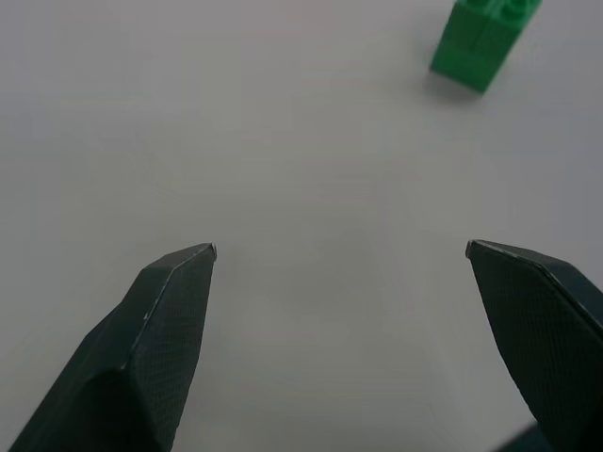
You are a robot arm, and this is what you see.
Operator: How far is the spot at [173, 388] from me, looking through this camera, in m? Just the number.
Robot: 0.070
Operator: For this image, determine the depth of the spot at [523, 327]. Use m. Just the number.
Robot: 0.075
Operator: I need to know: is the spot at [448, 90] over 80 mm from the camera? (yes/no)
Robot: Yes.
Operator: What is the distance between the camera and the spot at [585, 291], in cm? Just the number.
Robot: 6.4
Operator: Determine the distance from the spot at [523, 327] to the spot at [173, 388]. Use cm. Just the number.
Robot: 7.0
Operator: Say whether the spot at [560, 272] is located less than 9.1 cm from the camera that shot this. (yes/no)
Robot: Yes.
